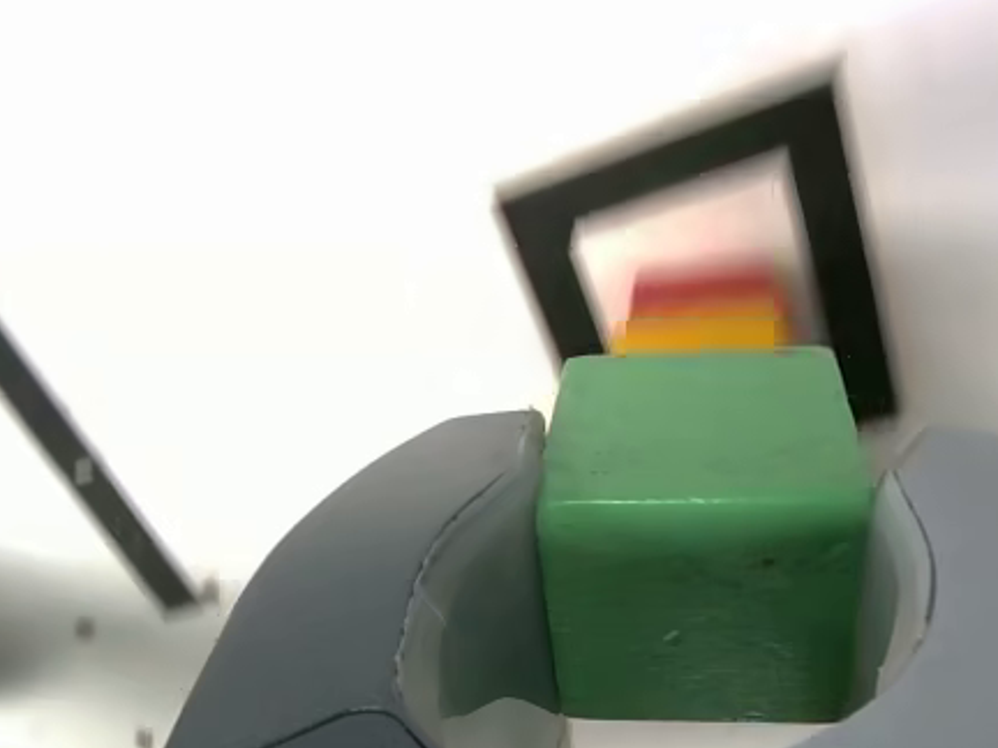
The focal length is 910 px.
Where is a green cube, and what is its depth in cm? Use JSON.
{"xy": [703, 511], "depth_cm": 10.4}
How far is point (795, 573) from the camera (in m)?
0.11
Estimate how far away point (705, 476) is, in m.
0.11
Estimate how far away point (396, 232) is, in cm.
26.6
